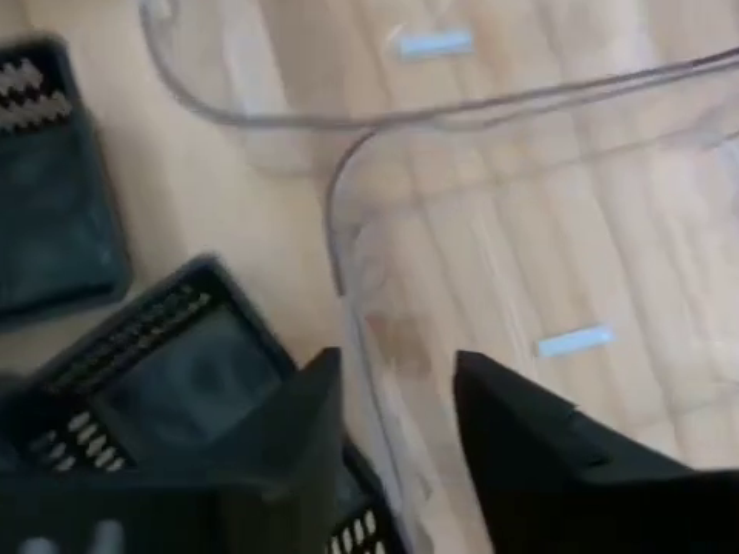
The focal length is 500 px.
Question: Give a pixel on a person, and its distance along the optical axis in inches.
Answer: person not found

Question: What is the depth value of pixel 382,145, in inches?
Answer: 10 inches

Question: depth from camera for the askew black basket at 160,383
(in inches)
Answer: 10 inches

